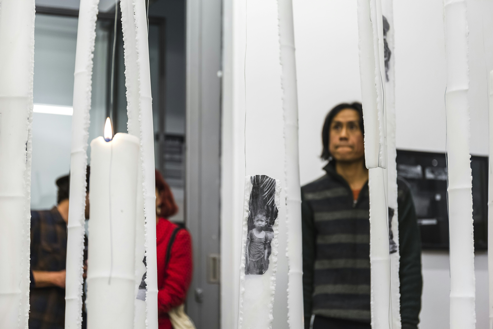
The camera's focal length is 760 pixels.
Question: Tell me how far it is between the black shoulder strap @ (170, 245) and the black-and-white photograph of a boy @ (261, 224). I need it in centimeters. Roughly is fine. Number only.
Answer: 145

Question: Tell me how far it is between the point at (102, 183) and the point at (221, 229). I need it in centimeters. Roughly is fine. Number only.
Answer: 182

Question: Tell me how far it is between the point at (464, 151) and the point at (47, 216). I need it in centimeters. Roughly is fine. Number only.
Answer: 180

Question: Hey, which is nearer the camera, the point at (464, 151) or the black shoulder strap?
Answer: point at (464, 151)

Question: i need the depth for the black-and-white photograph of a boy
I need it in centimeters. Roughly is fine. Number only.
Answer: 115

